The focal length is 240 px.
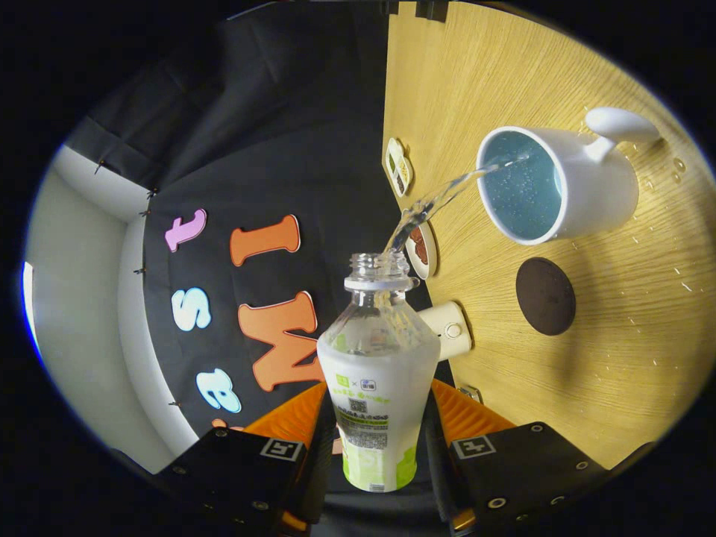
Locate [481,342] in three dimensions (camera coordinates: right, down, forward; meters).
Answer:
(0.213, 0.148, 0.368)

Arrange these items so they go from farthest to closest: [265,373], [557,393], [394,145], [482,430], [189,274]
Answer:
[189,274]
[265,373]
[394,145]
[557,393]
[482,430]

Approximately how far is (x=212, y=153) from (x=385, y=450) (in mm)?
1406

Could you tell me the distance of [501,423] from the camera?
0.073 metres

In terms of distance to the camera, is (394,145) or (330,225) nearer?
(394,145)

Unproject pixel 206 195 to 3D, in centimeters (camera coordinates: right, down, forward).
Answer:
(-71.5, -39.6, 93.6)

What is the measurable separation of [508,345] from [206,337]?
0.982 metres

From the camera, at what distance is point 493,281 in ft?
0.978

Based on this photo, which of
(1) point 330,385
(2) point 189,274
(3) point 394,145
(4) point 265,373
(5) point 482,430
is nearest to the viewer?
(5) point 482,430

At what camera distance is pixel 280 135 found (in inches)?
37.13

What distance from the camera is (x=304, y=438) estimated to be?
0.077 m

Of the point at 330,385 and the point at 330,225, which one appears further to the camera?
the point at 330,225

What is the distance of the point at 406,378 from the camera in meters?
0.091

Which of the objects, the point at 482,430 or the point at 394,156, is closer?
the point at 482,430

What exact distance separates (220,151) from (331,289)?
1004mm

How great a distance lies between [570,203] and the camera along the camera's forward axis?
6.3 cm

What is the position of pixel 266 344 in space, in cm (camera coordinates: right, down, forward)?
(-31.8, 29.1, 76.0)

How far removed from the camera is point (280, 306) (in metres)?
0.773

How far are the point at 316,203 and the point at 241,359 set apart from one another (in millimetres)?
699

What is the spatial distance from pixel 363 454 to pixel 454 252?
38.5 centimetres

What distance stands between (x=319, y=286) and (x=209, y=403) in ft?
2.618

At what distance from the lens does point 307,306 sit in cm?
76.2

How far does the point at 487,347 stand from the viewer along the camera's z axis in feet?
1.136
